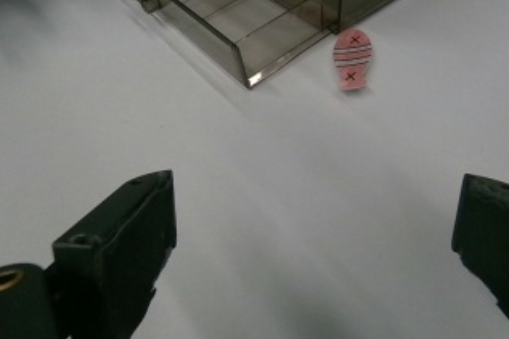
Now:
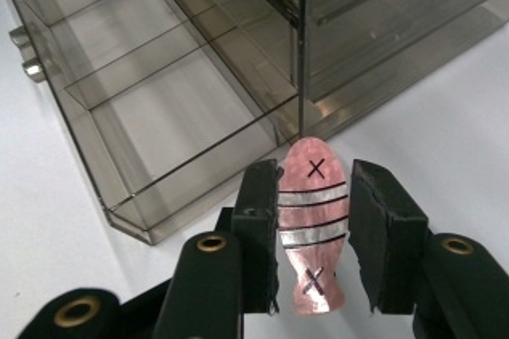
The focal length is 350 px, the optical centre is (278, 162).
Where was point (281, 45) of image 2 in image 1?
out of view
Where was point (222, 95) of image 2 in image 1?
[276, 13]
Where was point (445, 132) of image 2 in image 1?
[428, 16]
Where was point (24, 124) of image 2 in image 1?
[139, 43]
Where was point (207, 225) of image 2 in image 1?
[284, 75]
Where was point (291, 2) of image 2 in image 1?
out of view
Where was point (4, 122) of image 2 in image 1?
[123, 44]
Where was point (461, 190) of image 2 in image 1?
[444, 42]
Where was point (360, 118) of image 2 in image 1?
[371, 15]
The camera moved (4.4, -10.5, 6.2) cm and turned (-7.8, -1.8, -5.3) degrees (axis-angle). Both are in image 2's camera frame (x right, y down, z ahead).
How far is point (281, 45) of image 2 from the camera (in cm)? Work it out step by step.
In image 1: out of view, so can't triangulate
Depth ≈ 10.8 cm
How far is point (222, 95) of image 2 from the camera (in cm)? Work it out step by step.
In image 1: (276, 13)
Lens distortion: small
Without the rotation = (276, 13) rotated by (7.8, 1.8, 5.3) degrees = (304, -46)
Parallax in y = -46 - 95 = -141 px
Pixels from centre = -46 - 162 = -208 px
Depth = (focal length * move down - pixels from centre * move ahead) / parallax = (350 * (-10.5) - (-208) * 6.2) / (-141) = (-3675 - (-1289.6)) / (-141) = -2385.4 / (-141) = 16.9 cm
